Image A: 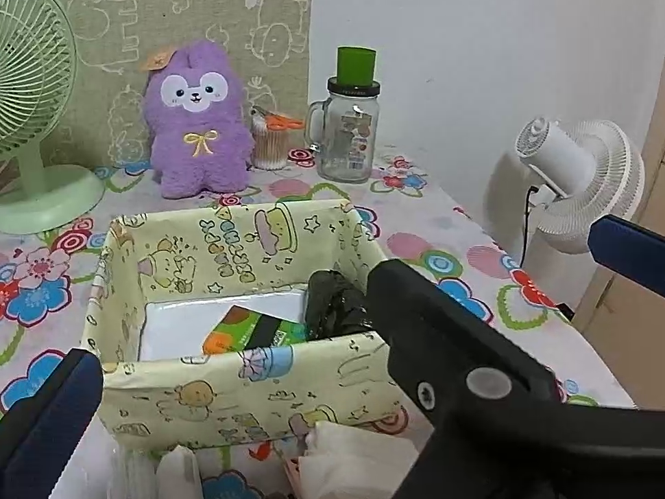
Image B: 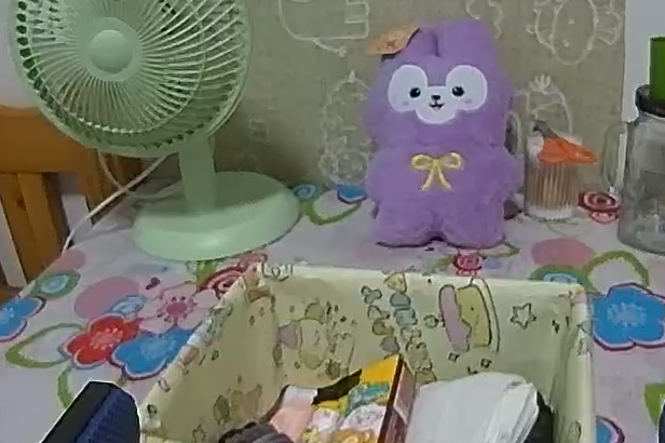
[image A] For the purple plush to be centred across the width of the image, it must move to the right.
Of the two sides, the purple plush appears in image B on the right.
